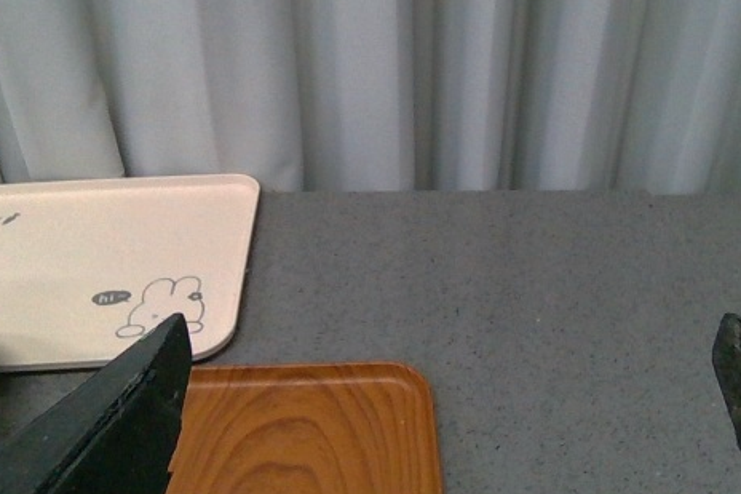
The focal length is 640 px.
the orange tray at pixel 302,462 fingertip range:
33.7 cm
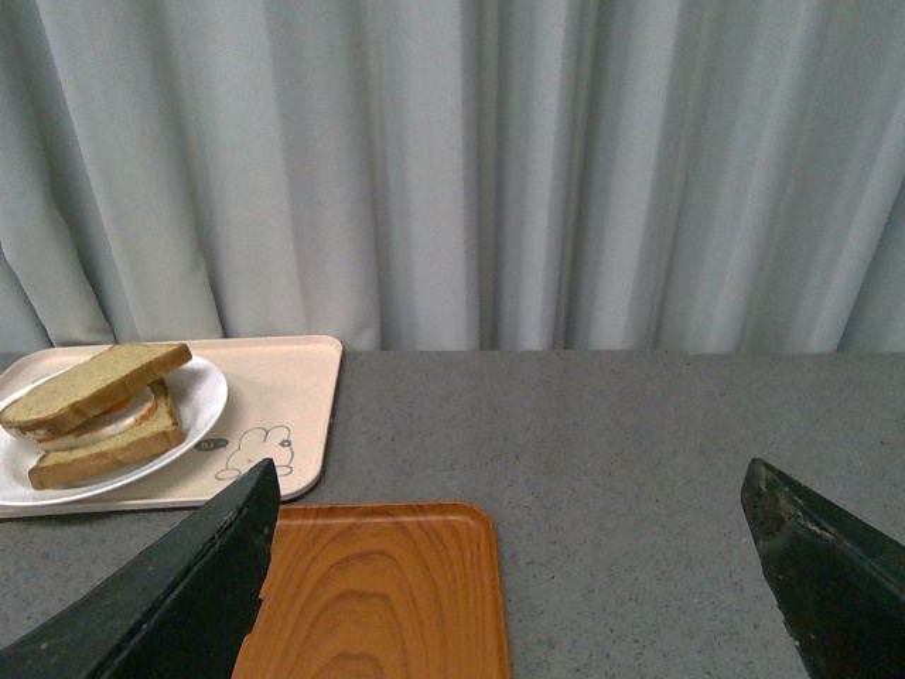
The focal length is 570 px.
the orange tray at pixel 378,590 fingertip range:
33.8 cm
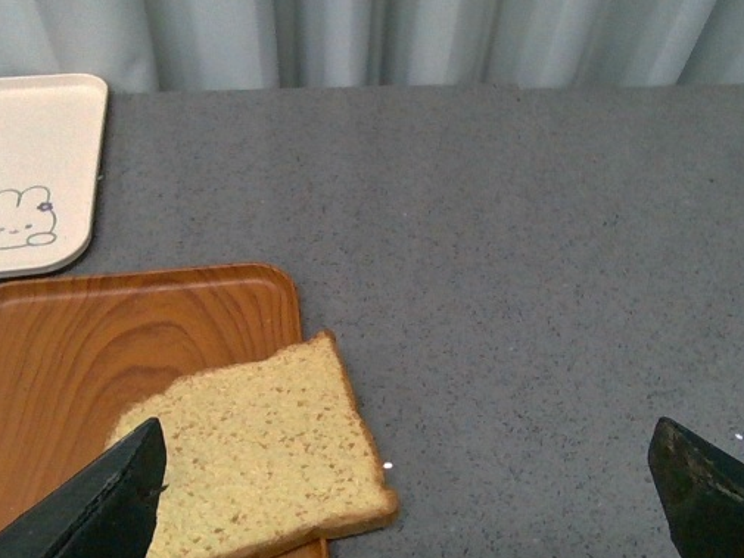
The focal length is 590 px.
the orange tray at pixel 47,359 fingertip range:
33.0 cm
